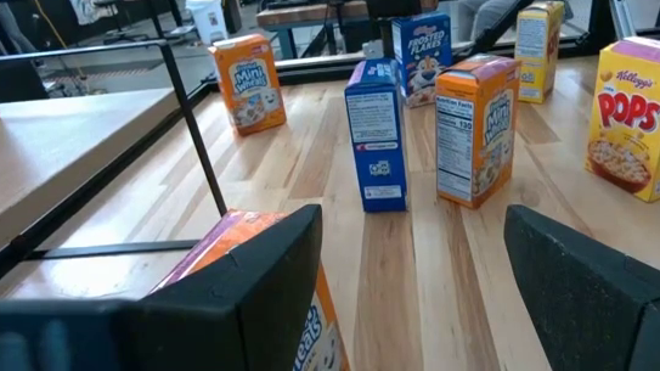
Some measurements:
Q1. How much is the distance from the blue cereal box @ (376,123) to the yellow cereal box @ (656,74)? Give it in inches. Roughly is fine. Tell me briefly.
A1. 9 inches or so.

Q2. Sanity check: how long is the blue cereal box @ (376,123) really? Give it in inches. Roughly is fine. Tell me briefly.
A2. About 5 inches, I think.

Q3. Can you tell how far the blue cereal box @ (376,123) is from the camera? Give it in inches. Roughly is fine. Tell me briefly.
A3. Approximately 13 inches.

